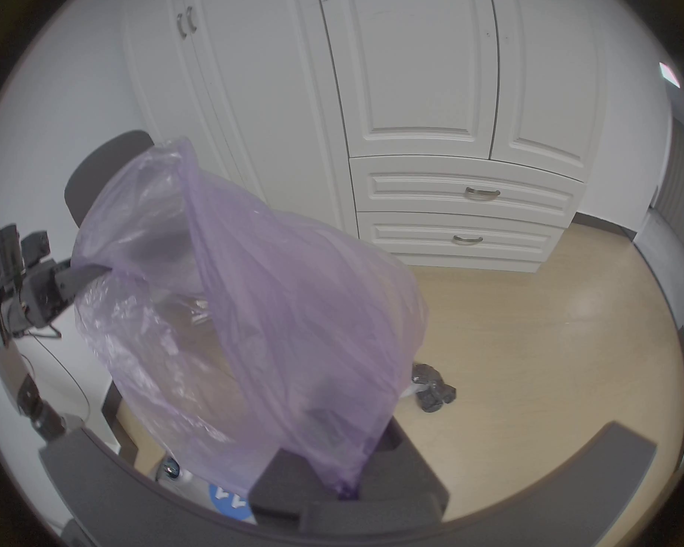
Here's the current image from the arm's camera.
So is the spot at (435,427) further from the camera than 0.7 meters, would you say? No
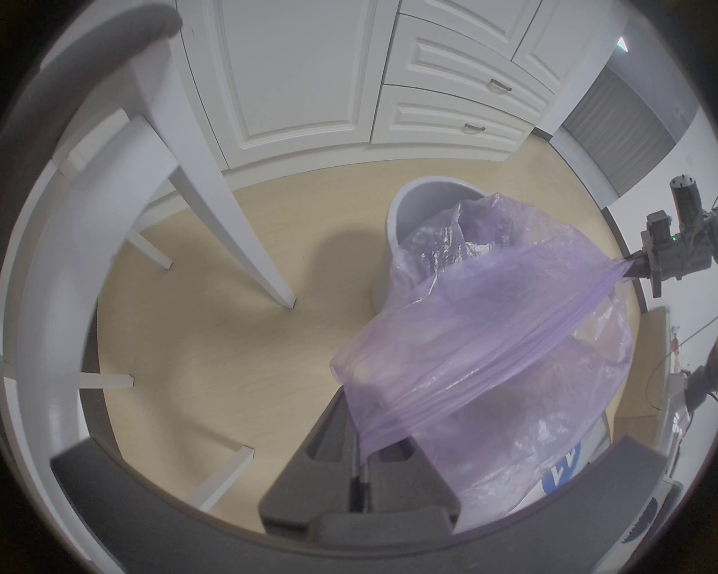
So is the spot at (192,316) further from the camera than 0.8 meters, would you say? No
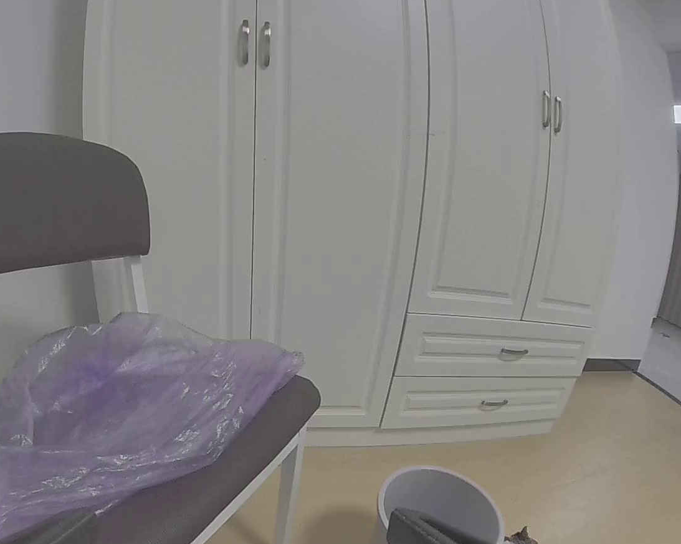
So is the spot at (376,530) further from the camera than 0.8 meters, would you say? No
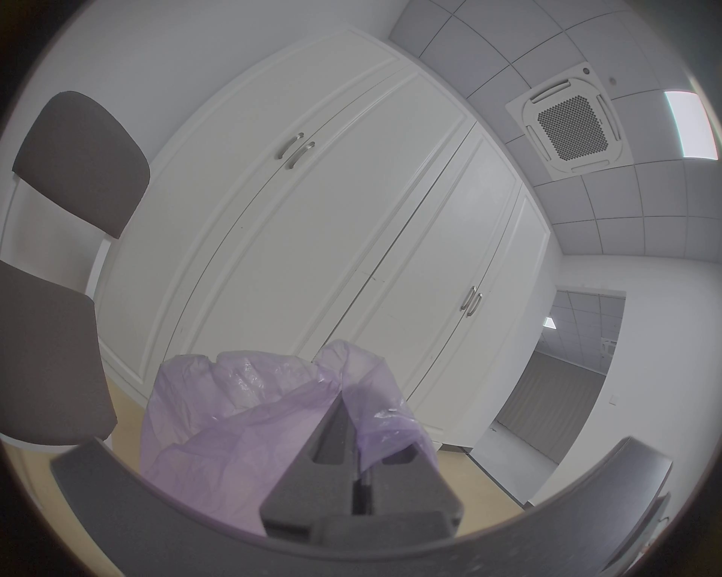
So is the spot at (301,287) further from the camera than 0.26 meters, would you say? Yes
